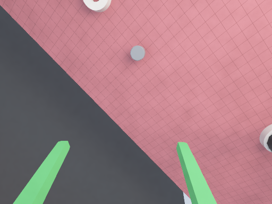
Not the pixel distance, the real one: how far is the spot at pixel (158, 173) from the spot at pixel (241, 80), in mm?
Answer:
895
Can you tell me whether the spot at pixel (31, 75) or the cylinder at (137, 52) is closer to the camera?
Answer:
cylinder at (137, 52)
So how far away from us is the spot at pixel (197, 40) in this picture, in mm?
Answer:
321
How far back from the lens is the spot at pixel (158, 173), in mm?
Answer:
1013
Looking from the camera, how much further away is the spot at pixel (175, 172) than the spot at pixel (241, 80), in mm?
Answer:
142
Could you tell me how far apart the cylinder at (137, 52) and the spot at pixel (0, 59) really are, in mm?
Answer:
665
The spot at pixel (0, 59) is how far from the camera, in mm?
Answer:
606
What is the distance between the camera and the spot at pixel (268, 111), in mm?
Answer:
354
